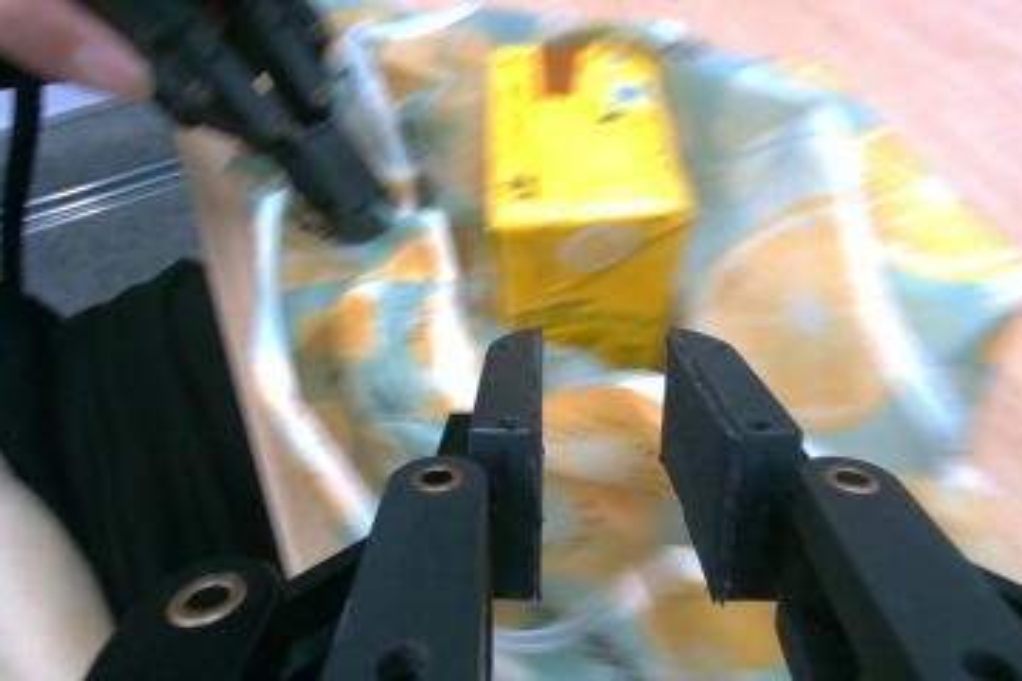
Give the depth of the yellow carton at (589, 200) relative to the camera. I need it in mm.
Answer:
127 mm
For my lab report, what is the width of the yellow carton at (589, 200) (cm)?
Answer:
4 cm
